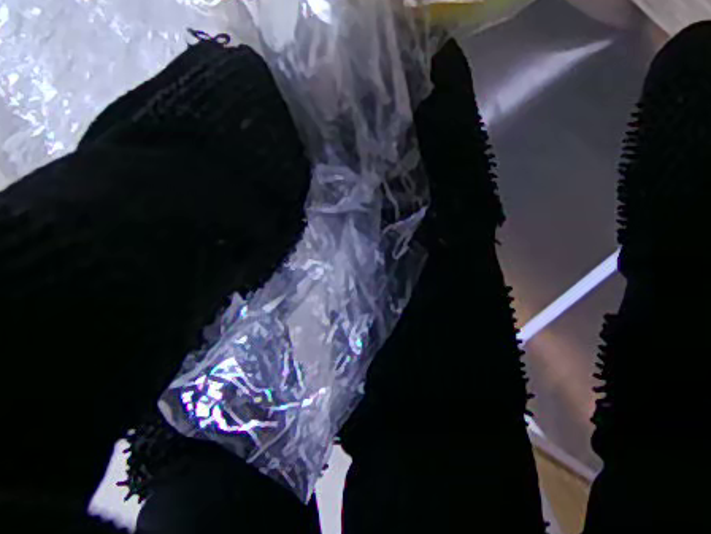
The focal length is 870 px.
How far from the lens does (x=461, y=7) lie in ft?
0.36

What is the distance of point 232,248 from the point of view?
0.09 meters

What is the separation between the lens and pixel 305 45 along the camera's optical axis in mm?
104

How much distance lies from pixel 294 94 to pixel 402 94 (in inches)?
0.55

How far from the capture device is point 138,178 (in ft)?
0.27

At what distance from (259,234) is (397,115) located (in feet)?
0.10

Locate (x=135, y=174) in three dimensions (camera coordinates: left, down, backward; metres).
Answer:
(0.020, -0.009, -0.082)

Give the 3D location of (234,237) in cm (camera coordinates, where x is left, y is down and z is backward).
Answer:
(1.1, -0.3, -8.6)

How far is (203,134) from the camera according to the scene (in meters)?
0.09

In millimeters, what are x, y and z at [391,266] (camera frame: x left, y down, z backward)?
(-5, 0, -120)

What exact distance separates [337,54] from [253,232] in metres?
0.03

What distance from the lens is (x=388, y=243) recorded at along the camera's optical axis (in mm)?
118

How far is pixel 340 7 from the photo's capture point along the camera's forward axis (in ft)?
0.34

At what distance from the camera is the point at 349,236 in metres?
0.12

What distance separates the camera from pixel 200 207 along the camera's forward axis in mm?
83
